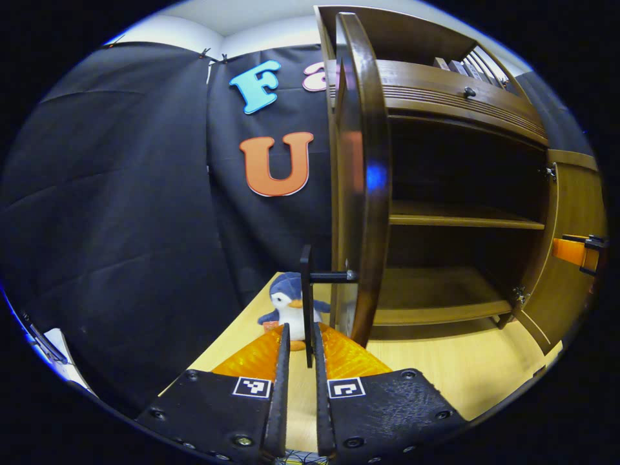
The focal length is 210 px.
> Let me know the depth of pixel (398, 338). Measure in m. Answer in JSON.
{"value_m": 0.443}
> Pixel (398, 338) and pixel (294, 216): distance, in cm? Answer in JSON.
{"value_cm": 60.4}
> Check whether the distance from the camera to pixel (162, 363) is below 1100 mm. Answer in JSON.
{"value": true}
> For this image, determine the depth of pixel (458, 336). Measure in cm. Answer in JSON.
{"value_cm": 40.2}
